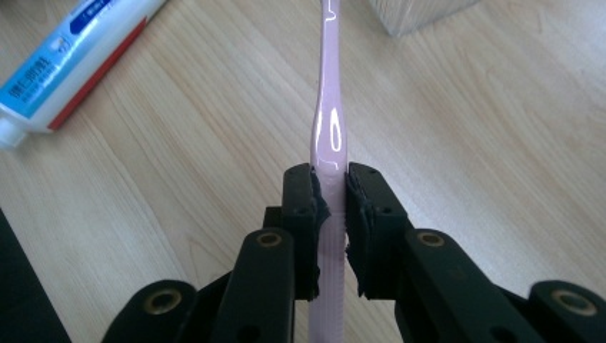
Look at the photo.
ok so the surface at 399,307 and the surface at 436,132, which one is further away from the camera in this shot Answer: The surface at 436,132
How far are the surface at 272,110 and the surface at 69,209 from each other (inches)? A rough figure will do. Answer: 6 in
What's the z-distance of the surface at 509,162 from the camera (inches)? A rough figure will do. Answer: 8 in
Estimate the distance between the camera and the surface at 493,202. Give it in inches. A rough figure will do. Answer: 8 in
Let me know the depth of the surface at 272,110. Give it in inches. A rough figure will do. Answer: 9 in
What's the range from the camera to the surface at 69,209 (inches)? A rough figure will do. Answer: 9 in
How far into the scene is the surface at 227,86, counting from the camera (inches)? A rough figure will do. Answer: 9 in
